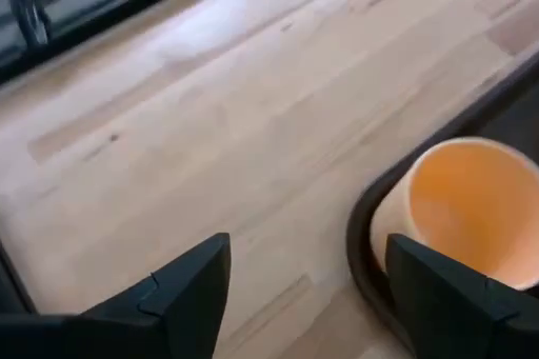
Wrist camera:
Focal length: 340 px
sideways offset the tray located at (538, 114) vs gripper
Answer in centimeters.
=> Close to 22.2 cm to the right.
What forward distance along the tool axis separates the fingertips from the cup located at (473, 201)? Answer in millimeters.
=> Close to 124 mm.
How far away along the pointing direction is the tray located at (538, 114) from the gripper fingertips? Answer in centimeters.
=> 21.8 cm or so.
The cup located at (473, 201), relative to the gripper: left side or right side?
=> My answer: right.
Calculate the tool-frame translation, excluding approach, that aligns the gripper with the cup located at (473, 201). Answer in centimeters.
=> The gripper should go 12.2 cm to the right and 3.1 cm down.
